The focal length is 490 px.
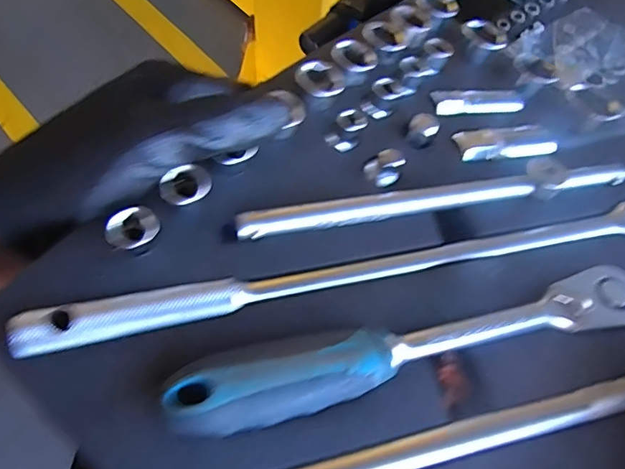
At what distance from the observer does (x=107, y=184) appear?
217 mm

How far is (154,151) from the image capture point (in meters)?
0.217

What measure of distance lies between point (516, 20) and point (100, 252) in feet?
1.850

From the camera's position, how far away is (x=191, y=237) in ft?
0.774

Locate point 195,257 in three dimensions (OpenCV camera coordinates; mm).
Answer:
(-57, 11, 234)

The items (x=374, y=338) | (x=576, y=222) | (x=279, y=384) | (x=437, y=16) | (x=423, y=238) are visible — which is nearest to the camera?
(x=279, y=384)

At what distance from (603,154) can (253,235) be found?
0.242 meters

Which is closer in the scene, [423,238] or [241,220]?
[241,220]

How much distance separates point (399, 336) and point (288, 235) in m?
0.072

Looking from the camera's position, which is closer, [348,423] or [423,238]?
[348,423]

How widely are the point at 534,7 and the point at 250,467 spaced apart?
611mm

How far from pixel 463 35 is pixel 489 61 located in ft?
0.098

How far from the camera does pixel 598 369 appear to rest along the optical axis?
0.248 metres

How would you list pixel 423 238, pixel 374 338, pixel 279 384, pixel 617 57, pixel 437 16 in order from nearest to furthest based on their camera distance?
pixel 279 384 < pixel 374 338 < pixel 423 238 < pixel 437 16 < pixel 617 57

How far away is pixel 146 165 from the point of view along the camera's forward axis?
219mm

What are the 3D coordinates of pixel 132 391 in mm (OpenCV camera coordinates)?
(-77, 67, 203)

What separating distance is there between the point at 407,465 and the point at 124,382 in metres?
0.130

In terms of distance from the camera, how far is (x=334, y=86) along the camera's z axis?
28.3 cm

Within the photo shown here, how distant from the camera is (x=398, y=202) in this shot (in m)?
0.272

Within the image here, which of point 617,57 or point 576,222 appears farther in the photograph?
point 617,57

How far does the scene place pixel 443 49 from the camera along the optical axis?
339mm

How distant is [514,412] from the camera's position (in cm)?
23.6

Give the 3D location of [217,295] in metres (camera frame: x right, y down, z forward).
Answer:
(-0.046, 0.029, 0.231)
